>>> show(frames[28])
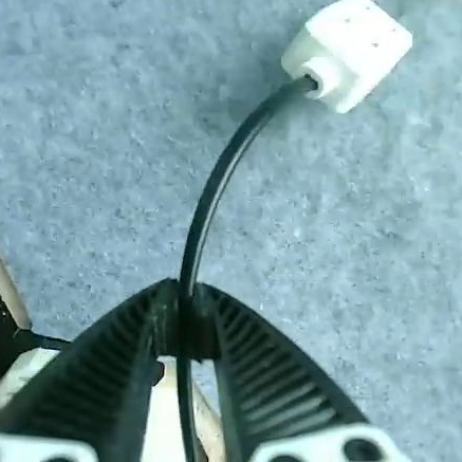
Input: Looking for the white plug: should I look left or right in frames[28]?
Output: right
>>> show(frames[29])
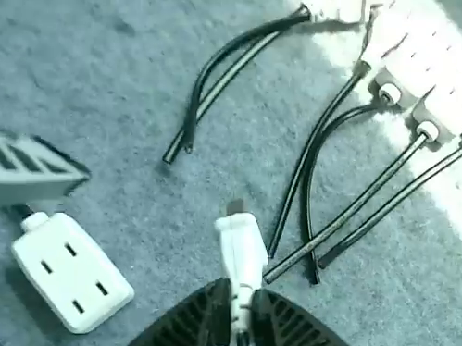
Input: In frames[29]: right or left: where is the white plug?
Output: left
